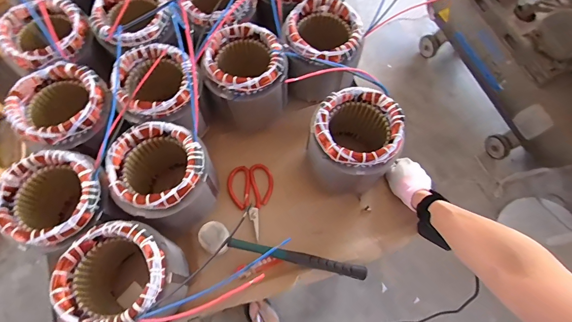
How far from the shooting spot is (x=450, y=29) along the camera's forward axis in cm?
156.2

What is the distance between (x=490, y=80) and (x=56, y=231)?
1.689 m

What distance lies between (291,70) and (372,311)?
1.067 m

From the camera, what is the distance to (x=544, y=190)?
1539 mm

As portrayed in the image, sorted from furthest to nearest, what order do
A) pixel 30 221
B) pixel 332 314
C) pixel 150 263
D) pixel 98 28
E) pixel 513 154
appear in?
pixel 513 154 > pixel 332 314 > pixel 98 28 > pixel 30 221 > pixel 150 263

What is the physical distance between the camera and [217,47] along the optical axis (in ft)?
1.999

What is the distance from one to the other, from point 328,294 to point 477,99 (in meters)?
1.135

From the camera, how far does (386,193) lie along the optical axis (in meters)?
0.658

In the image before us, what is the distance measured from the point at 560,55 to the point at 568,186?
0.589m

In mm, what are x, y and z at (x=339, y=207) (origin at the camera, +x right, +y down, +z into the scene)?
(100, 88, 634)

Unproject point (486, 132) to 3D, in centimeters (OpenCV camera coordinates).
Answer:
(91.2, -12.9, 153.2)

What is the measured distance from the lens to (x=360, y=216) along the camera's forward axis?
629mm

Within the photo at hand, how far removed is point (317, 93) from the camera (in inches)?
28.04

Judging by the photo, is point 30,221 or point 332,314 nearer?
point 30,221

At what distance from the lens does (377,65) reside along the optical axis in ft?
5.342

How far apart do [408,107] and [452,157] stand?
313mm

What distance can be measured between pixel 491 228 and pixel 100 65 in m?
0.718

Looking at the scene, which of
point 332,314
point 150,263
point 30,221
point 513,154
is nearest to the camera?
point 150,263

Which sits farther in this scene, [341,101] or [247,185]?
[247,185]

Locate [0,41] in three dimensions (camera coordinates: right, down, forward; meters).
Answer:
(-0.485, -0.203, 0.573)

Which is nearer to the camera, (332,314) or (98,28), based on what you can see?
(98,28)

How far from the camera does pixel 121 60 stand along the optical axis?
570mm

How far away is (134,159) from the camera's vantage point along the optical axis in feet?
1.816
